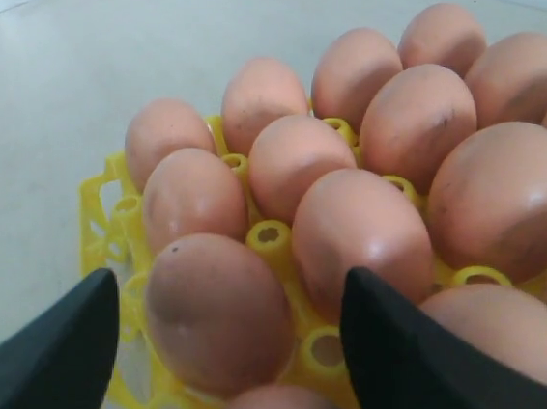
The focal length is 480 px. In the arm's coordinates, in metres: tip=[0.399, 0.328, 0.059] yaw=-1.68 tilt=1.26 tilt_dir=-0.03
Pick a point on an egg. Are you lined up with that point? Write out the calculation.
Egg: at (218, 313)
Where the gripper would land if it went straight down: (238, 314)
Error right in the picture: about -0.005 m
Error up in the picture: about 0.000 m
Picture right, in the arm's axes = (cos(yaw), sin(yaw)) = (cos(-1.68), sin(-1.68)) = (-0.109, -0.994)
Picture up, in the arm's axes = (-sin(yaw), cos(yaw)) = (0.994, -0.109)
Move = error right * picture right + error up * picture up = -0.005 * (-0.109, -0.994) + 0.000 * (0.994, -0.109) = (0.001, 0.005) m
Goal = tip + move = (0.399, 0.328) + (0.001, 0.005) = (0.400, 0.333) m
Length of the move = sqrt(0.001^2 + 0.005^2) = 0.005 m
Lined up (within 0.02 m)? 0.005 < 0.02, so yes
